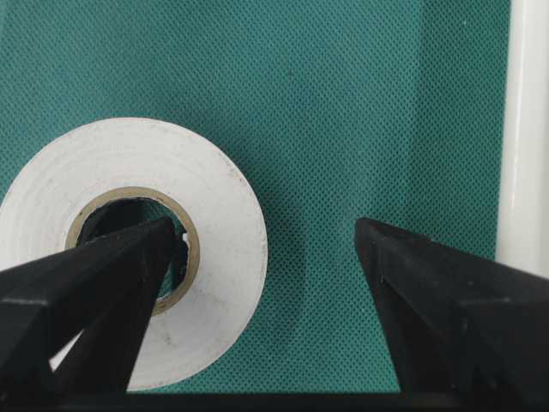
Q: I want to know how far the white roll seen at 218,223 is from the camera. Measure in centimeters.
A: roughly 15.8 cm
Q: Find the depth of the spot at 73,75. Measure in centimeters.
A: roughly 17.4 cm
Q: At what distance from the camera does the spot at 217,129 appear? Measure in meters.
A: roughly 0.177 m
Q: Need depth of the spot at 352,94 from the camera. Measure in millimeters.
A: roughly 180 mm
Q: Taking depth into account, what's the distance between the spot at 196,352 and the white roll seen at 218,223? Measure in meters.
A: roughly 0.037 m
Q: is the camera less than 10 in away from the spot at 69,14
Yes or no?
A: yes
